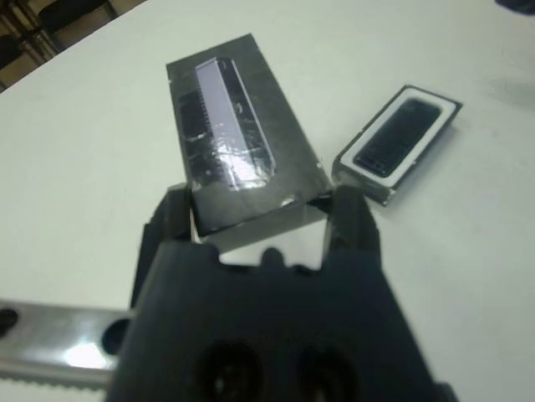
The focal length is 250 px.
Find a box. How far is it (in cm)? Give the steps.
Location: (255, 172)
Edge pixels: (184, 161), (297, 123)
Size in the image = √((297 − 184)² + (161 − 123)²) = 119 px
Real size ≈ 5.3 cm
Depth = focal length × real size / size in the image = 250 × 5.3 / 119 = 11.1 cm
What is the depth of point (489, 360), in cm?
13.1
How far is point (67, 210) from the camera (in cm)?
25.5
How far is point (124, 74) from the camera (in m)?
0.361
